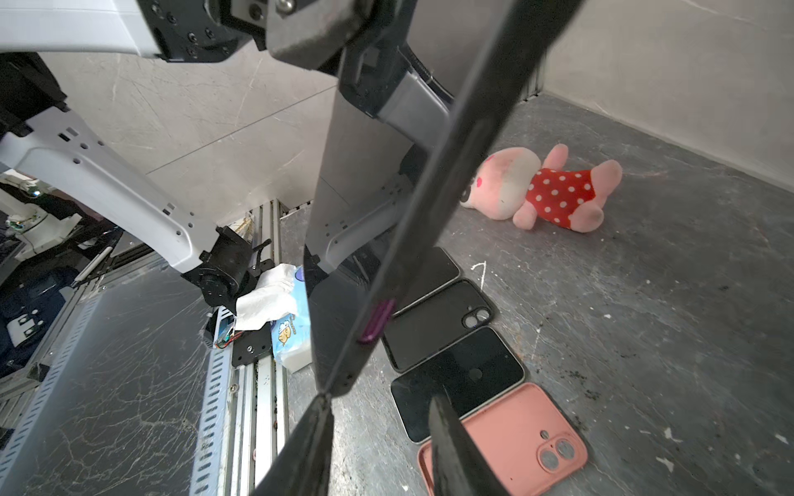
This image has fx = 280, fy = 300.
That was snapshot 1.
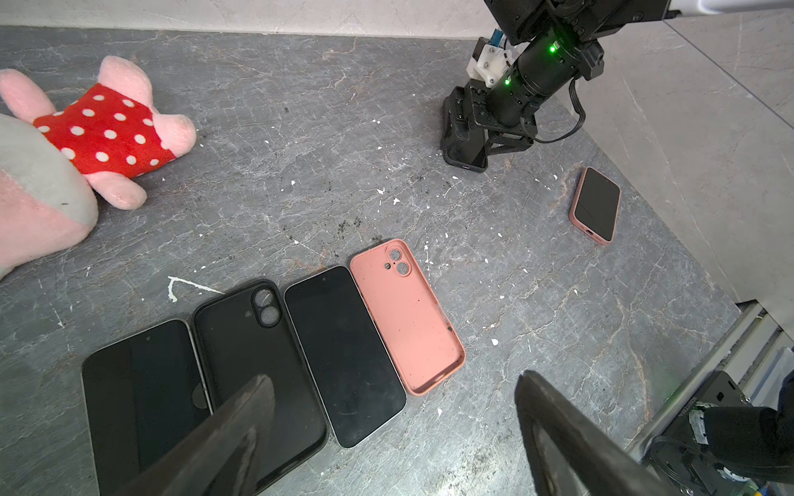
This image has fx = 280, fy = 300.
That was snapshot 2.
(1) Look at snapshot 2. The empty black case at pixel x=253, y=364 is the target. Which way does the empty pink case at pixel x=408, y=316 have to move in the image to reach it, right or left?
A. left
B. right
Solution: A. left
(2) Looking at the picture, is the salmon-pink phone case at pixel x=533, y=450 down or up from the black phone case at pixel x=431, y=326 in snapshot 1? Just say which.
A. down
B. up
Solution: A. down
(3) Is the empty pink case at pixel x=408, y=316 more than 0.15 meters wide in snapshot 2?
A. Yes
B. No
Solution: B. No
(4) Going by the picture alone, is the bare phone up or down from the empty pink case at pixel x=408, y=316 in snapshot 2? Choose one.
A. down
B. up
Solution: A. down
